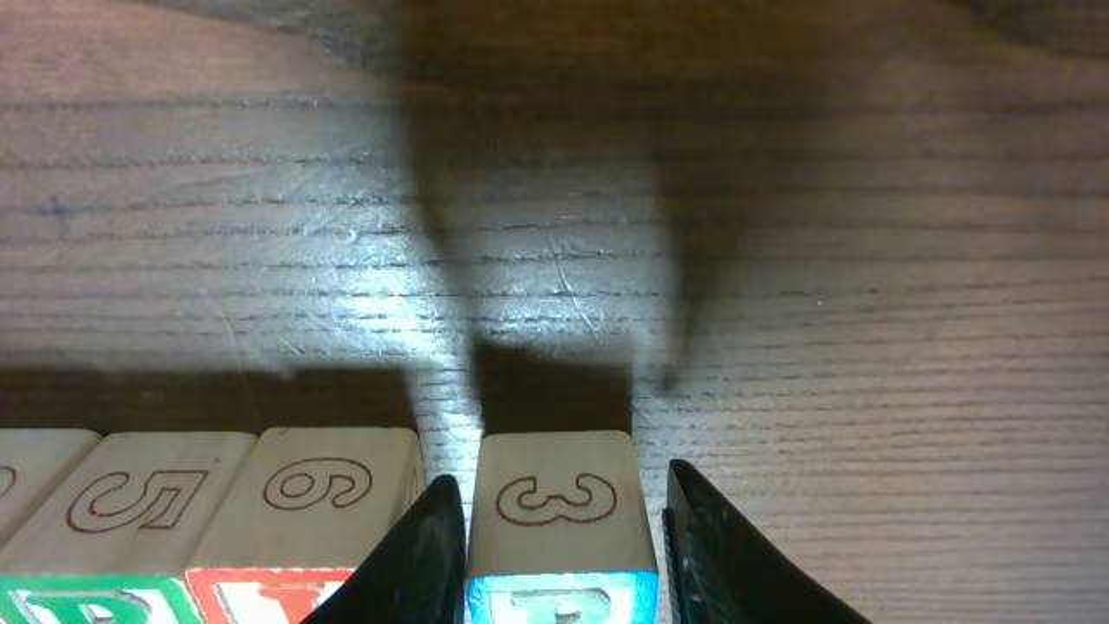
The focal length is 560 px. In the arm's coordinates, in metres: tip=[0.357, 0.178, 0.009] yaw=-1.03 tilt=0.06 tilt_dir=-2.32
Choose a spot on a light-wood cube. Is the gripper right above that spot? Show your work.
Light-wood cube: at (560, 529)
Spot straight below the gripper: (547, 516)
Offset right in the image ~ 0.002 m
Offset up in the image ~ 0.005 m, ignoring height (the point only appears below the landing spot because of the viewpoint)
Image right, in the arm's axes = (cos(yaw), sin(yaw)) = (cos(-1.03), sin(-1.03)) = (0.515, -0.857)
Image up, in the arm's axes = (-sin(yaw), cos(yaw)) = (0.857, 0.515)
Move = offset right * image right + offset up * image up = 0.002 * (0.515, -0.857) + 0.005 * (0.857, 0.515) = (0.005, 0.001) m
New position = tip + move = (0.357, 0.178) + (0.005, 0.001) = (0.362, 0.179) m
Distance to move = sqrt(0.005**2 + 0.001**2) = 0.005 m
Lined up (within 0.02 m)? 0.005 < 0.02, so yes
